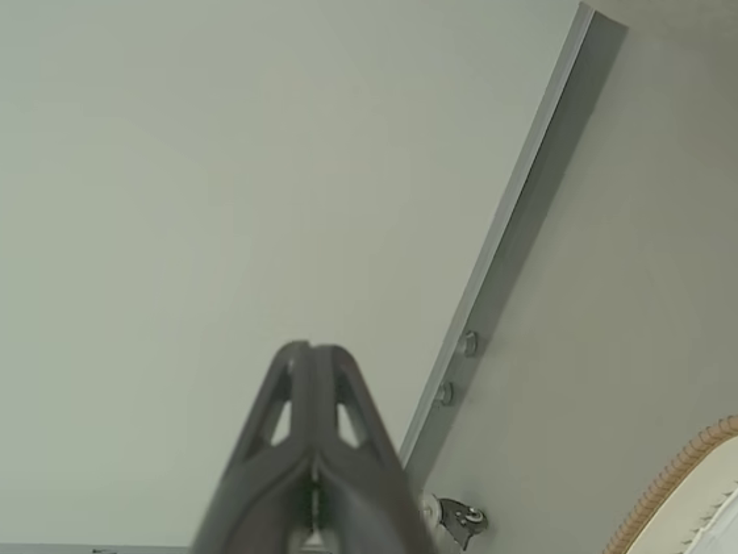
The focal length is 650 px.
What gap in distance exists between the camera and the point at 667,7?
0.311 meters

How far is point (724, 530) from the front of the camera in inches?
17.60

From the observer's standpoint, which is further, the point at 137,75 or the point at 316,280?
the point at 316,280

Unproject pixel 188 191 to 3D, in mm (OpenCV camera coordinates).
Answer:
(-196, -92, 688)

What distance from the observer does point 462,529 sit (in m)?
0.833

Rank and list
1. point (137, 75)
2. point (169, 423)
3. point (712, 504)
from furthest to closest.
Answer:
point (169, 423) → point (137, 75) → point (712, 504)

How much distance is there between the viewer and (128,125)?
0.640 meters

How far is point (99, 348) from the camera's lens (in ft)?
2.457

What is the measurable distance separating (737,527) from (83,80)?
64.9cm

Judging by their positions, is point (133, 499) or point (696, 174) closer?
point (696, 174)

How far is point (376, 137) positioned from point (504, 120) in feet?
0.468

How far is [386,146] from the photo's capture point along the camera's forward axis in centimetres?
72.0

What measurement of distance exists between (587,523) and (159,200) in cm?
56.8

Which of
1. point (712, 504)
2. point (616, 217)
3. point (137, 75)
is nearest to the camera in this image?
point (712, 504)

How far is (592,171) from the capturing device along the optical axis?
0.773m

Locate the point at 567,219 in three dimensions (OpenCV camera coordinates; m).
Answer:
(0.229, -0.066, 0.800)

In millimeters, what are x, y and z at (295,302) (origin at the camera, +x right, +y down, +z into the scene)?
(-92, 32, 789)

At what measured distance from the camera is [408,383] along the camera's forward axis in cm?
89.6

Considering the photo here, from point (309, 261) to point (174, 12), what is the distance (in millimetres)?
305

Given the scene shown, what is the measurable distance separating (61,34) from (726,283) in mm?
636

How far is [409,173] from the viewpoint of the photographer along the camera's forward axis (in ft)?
2.436

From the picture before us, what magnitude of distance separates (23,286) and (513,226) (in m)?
0.622

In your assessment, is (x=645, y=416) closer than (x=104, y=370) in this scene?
Yes
